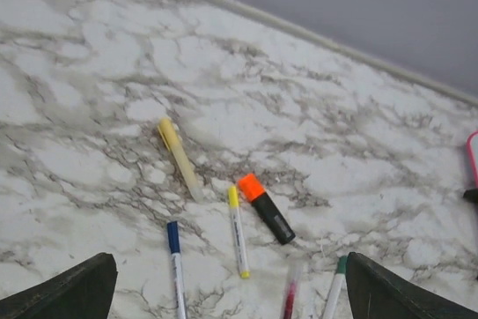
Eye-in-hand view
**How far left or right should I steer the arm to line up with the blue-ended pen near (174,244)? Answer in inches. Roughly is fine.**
3 inches left

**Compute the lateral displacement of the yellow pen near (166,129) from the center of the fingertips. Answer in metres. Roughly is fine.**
0.10 metres left

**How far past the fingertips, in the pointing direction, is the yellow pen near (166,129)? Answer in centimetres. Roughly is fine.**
around 32 centimetres

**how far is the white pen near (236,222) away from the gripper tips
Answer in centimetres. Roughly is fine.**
around 34 centimetres

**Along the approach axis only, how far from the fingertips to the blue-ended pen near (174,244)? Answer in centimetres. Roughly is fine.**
around 18 centimetres

